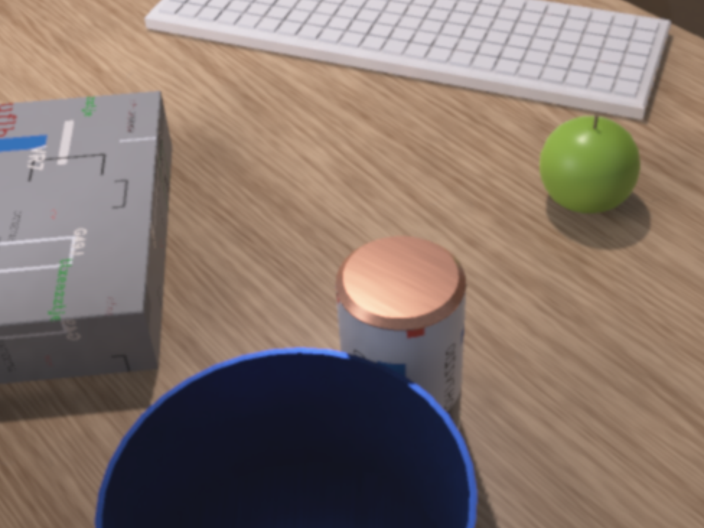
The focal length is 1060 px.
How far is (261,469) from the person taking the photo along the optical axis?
593 millimetres

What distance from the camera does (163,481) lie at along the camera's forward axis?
54.2 centimetres

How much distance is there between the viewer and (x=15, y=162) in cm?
72.2

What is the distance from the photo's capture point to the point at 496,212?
2.439 ft

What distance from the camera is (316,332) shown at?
2.199 feet

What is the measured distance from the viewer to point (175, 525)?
22.34 inches

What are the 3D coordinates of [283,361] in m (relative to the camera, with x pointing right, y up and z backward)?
(-0.035, -0.049, -0.538)

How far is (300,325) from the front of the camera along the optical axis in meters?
0.675

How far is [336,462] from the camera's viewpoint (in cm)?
59.3

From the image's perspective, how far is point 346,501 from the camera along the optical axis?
0.576 m
